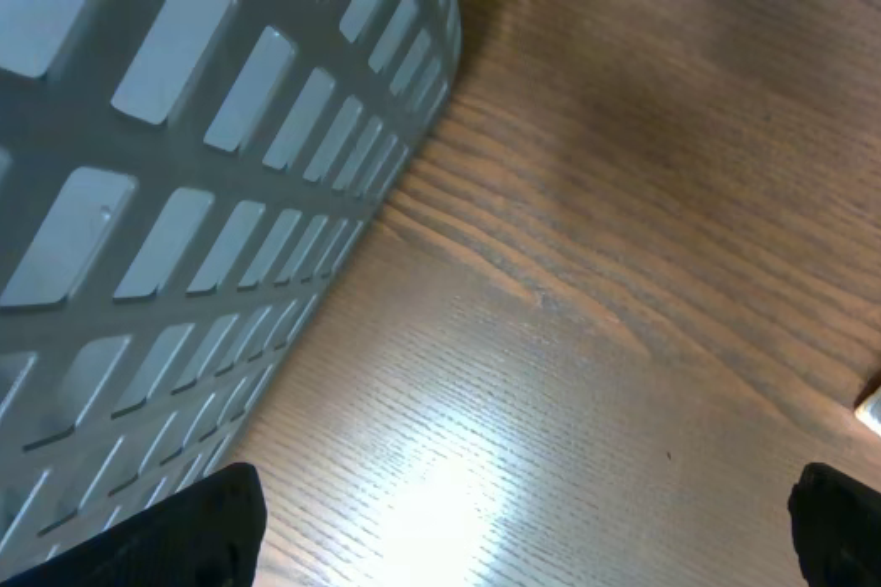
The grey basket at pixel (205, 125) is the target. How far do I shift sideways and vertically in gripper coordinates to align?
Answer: 6.6cm left, 5.6cm up
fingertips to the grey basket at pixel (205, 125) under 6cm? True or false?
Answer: false
